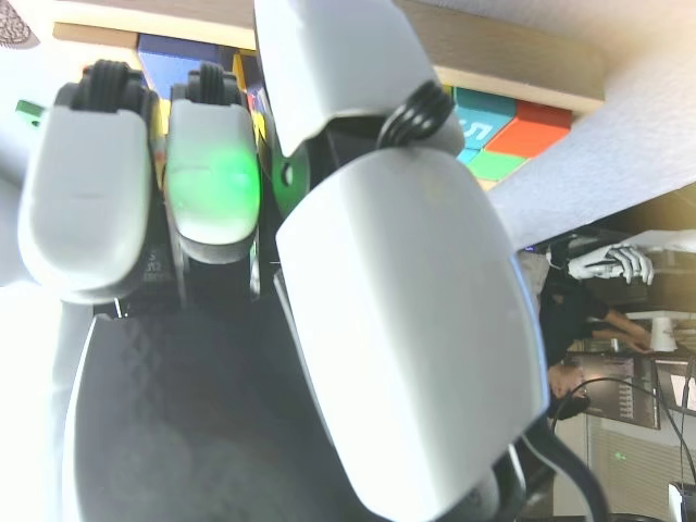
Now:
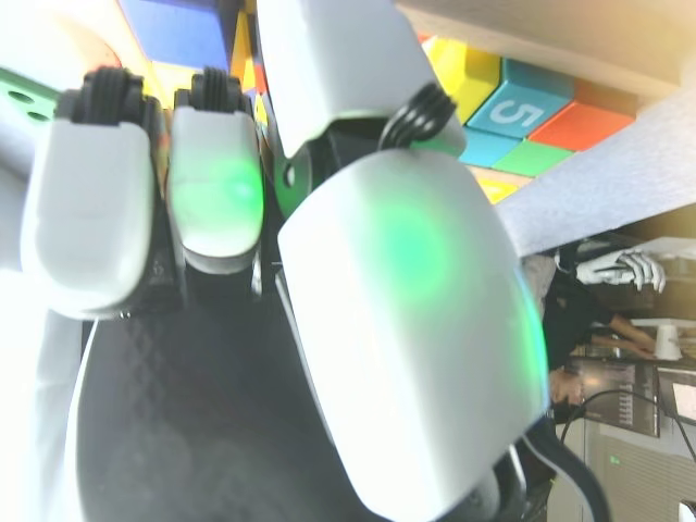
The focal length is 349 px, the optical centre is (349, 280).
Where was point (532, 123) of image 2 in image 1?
[484, 137]
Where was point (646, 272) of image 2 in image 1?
[634, 265]
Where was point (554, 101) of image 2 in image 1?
[499, 119]
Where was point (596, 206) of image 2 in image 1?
[567, 203]
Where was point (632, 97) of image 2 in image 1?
[566, 112]
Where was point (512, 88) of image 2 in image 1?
[462, 110]
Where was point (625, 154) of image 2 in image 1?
[583, 157]
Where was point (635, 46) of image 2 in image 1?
[563, 71]
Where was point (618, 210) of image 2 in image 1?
[588, 207]
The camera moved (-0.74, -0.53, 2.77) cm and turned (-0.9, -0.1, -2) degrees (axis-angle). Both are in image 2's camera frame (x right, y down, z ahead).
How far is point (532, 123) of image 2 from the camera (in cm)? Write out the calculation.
In image 1: (484, 137)
Lens distortion: small
Without the rotation = (484, 137) rotated by (0.9, 0.1, 2) degrees = (491, 135)
Shift in x = 491 - 532 = -41 px
Pixels from centre = 491 - 349 = 142 px
Depth = (focal length * move right - pixels from centre * move ahead) / shift = (349 * (-0.74) - 142 * 2.77) / (-41) = (-258.26 - 393.34) / (-41) = -651.6 / (-41) = 15.9 cm
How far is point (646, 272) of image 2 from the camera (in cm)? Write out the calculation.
In image 1: (634, 265)
Lens distortion: too large to triangulate
Depth ~ 98.6 cm
